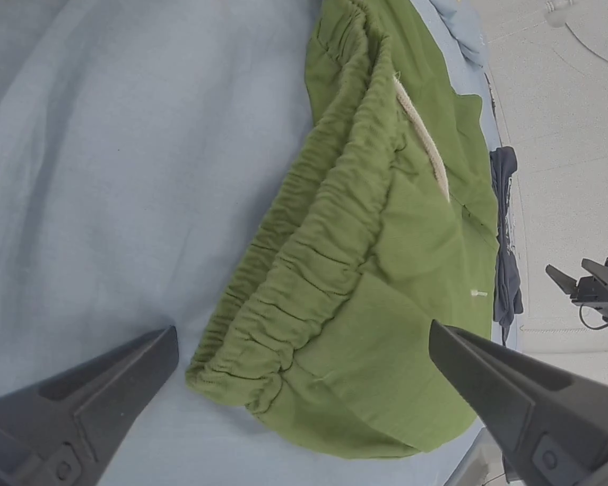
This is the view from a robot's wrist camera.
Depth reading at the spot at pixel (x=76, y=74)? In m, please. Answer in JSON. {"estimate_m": 0.060}
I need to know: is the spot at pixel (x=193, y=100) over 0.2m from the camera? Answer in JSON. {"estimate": false}
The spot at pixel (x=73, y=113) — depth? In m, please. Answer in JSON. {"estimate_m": 0.061}
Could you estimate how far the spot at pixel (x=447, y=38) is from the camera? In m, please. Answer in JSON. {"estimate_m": 0.493}
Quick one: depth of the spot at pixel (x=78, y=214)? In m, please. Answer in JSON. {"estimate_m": 0.066}
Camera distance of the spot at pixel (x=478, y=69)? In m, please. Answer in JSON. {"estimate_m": 0.686}
